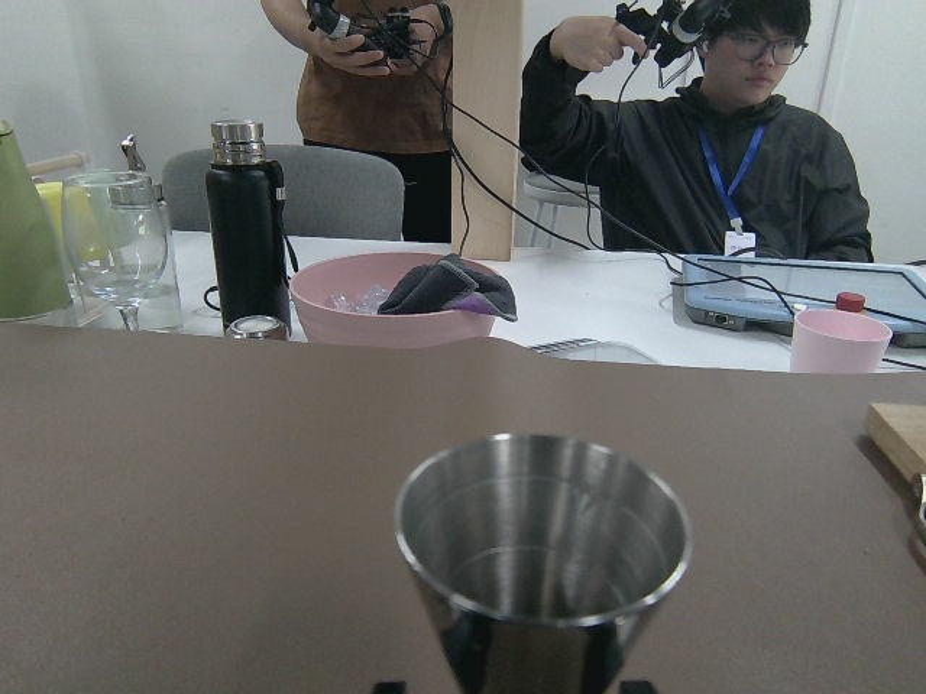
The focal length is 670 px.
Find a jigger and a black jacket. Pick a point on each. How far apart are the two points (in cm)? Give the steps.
Jigger: pixel (544, 545), depth: about 13.6 cm
Black jacket: pixel (802, 203), depth: about 130.6 cm
Gap across the image: about 72.0 cm
Depth gap = 130.6 - 13.6 = 117.0 cm
Distance = sqrt(gap across the image^2 + depth gap^2) = sqrt(72.0^2 + 117.0^2) = 137.4 cm
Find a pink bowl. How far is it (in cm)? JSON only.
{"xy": [349, 275], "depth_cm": 68.7}
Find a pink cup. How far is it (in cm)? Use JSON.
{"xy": [834, 340], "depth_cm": 55.4}
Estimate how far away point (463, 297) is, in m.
0.55
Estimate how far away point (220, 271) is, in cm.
68.4
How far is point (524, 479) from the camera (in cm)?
13.3
